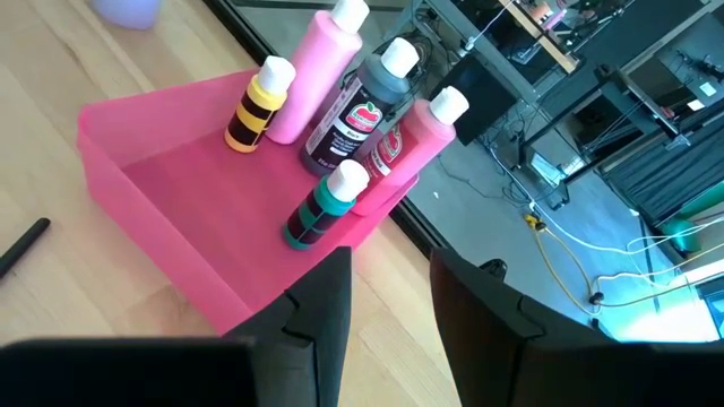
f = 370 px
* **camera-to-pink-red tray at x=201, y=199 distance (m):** 0.31
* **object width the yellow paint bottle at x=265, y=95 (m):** 0.03
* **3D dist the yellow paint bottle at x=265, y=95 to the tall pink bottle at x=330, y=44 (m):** 0.07
